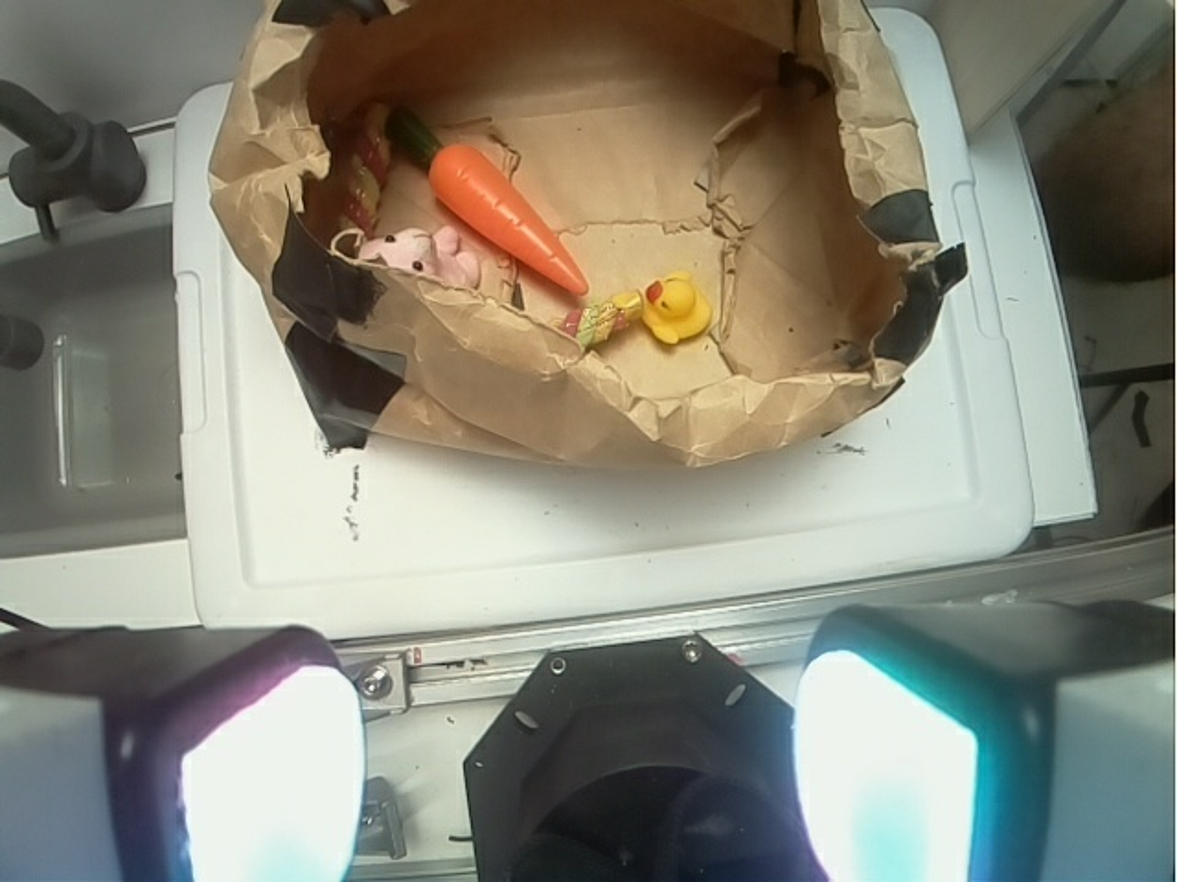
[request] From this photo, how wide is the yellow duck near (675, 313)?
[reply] Something like 0.028 meters.
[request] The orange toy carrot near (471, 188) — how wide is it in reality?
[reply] About 0.028 meters, judging by the image.
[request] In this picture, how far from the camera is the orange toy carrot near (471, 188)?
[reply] It's about 0.284 meters away.
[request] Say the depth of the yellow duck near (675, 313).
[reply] That's 0.281 meters.
